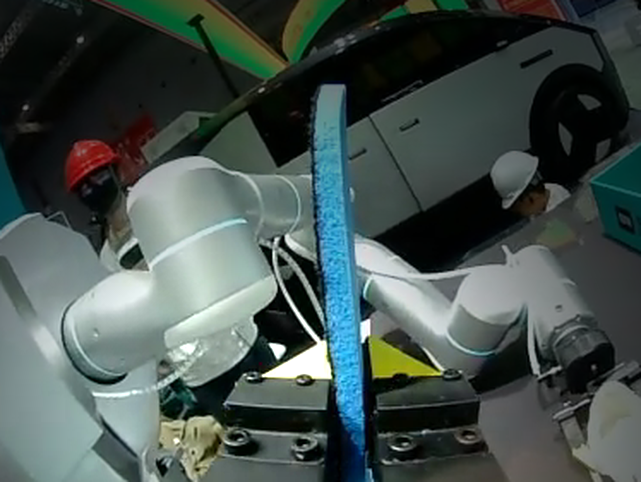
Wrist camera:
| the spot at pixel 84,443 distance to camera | 0.3 metres. |
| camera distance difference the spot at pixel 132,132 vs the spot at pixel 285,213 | 5.8 metres. |
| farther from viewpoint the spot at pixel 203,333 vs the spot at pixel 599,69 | The spot at pixel 599,69. |
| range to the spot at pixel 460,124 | 2.4 metres. |
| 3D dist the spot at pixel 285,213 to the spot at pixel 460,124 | 2.3 metres. |
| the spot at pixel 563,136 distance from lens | 2.3 metres. |
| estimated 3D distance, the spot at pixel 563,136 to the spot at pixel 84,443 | 3.1 metres. |
